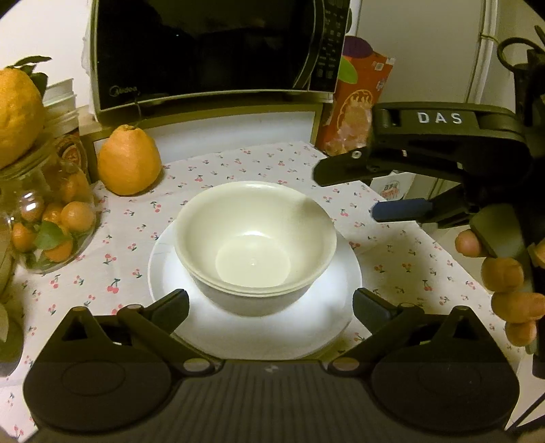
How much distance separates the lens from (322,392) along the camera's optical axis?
4.8cm

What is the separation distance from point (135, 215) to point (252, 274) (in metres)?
0.188

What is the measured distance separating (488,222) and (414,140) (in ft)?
0.233

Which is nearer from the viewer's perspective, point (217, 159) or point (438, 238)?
point (217, 159)

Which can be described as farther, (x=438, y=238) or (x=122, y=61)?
(x=438, y=238)

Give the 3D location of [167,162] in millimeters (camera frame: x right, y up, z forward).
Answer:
(-188, 124, 421)

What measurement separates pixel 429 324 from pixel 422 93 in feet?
2.723

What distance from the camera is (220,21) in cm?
26.8

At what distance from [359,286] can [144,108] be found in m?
0.435

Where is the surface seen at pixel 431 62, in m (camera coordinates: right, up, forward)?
(0.498, 0.521, 0.532)

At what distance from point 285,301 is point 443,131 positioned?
0.142 metres

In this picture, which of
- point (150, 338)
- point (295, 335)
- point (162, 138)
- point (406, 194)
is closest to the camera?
point (150, 338)

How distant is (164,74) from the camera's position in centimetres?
28.6

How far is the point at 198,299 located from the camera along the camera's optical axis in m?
0.193

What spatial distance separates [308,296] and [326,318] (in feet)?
0.101

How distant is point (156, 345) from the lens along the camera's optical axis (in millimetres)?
68

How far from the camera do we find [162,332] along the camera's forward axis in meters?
0.075

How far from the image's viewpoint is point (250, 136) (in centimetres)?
48.9

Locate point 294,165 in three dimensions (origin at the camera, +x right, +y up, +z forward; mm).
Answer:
(43, 118, 447)

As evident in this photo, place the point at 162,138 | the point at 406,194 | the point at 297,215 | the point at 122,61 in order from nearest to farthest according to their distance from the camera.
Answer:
the point at 297,215
the point at 122,61
the point at 162,138
the point at 406,194

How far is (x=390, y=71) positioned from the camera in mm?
620

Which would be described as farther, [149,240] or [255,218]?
[149,240]

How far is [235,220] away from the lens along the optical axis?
22.1cm
